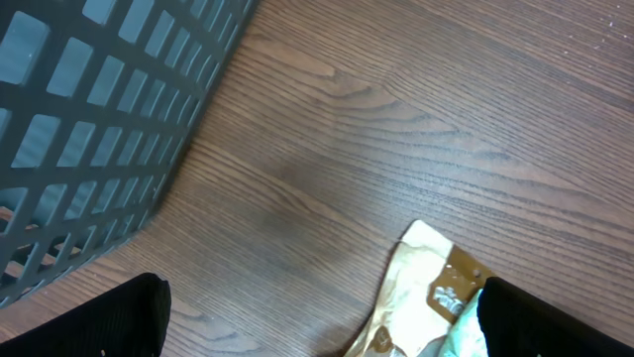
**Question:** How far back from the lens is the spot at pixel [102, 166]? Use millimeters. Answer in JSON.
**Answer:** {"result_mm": 197}

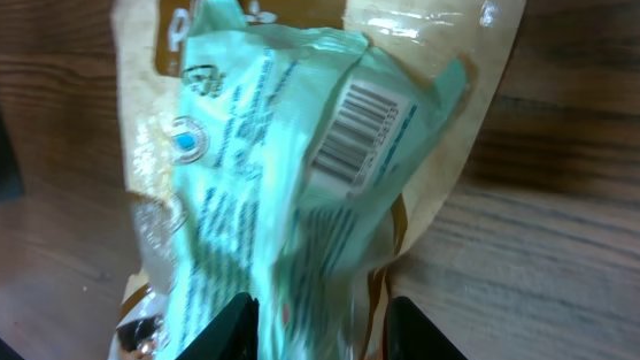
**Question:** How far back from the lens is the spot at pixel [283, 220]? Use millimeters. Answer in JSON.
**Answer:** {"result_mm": 90}

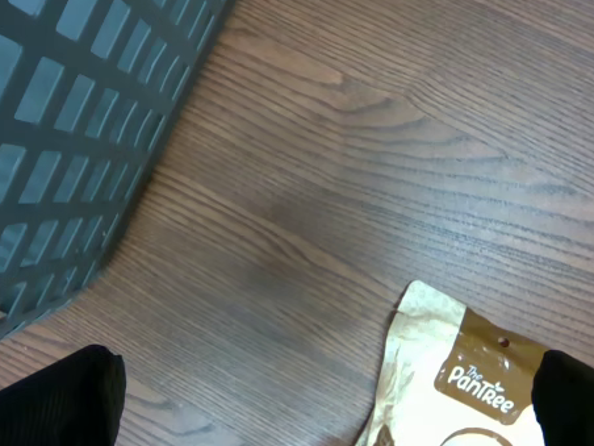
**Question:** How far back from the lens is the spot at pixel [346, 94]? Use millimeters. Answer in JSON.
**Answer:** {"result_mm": 314}

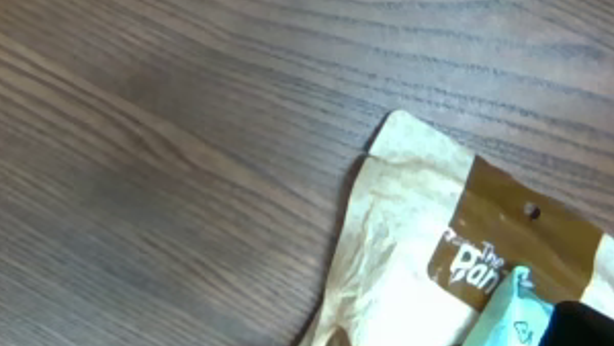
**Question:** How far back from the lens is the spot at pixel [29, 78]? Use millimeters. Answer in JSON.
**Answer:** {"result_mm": 309}

